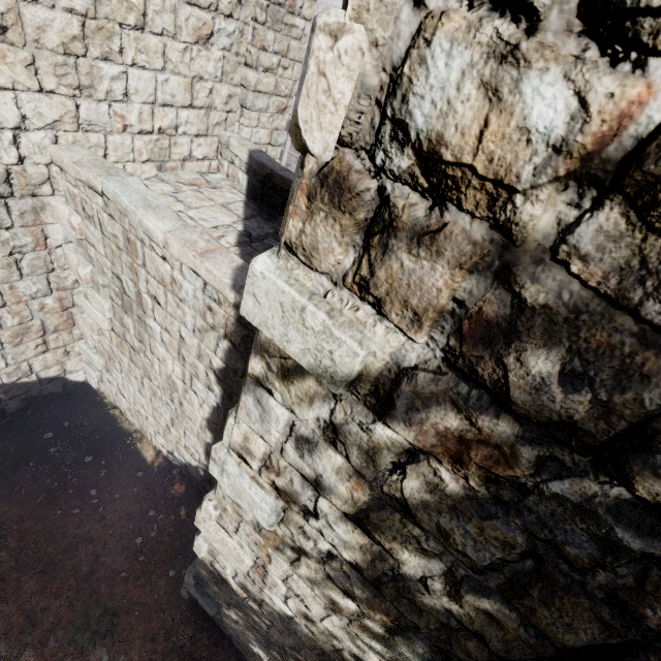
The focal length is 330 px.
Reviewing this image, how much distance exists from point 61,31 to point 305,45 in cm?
435

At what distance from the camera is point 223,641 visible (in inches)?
221

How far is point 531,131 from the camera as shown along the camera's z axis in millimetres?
752

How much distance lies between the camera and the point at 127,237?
4.43 m

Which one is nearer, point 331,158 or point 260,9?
point 331,158

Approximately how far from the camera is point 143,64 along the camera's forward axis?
5.11 metres

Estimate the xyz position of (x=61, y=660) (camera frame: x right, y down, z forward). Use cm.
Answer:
(-406, 498, 498)

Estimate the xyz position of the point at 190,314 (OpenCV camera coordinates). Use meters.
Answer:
(-1.85, -0.21, 4.37)

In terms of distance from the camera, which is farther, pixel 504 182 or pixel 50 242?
pixel 50 242

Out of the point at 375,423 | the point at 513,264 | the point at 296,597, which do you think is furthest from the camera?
the point at 296,597

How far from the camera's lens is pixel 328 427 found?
1.62 m

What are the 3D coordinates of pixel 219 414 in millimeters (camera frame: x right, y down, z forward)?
(-1724, 1307, 5133)

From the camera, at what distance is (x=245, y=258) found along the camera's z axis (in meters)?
5.34

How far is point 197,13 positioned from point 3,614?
990 centimetres

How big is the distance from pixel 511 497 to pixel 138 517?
7.62 m

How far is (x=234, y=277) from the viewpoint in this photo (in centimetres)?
372

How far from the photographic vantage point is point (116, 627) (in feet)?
17.4

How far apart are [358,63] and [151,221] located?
12.7 feet

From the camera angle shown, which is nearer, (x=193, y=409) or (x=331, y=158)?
(x=331, y=158)

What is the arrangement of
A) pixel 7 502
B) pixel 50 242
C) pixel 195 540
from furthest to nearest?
pixel 7 502 > pixel 50 242 > pixel 195 540

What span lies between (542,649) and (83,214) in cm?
649

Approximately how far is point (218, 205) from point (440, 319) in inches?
246

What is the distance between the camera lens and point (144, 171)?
6156 mm
